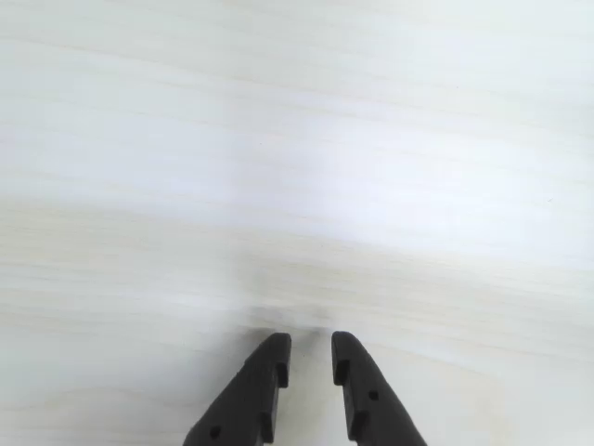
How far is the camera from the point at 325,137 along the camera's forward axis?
0.433 ft

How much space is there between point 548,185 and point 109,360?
19.6cm

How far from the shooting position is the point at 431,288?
13.4 centimetres

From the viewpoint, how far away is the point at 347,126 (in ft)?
0.43

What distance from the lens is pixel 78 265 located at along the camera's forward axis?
0.13 metres

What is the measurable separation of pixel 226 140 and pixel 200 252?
0.05 metres

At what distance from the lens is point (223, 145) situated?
131 mm

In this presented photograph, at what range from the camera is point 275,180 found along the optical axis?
0.13 meters

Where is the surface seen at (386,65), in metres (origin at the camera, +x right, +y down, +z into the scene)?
(0.047, -0.073, 0.133)

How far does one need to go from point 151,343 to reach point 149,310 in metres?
0.01

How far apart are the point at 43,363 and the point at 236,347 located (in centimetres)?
7.7

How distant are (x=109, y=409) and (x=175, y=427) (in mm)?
28

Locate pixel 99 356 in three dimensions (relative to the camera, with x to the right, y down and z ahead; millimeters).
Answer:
(-69, 45, 130)

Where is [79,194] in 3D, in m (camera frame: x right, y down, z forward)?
(-0.077, -0.020, 0.129)

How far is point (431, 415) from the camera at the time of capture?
13.5 centimetres

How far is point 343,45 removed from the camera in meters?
0.13

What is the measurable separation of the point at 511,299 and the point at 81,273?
17.7 cm

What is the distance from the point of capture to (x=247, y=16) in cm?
13.1
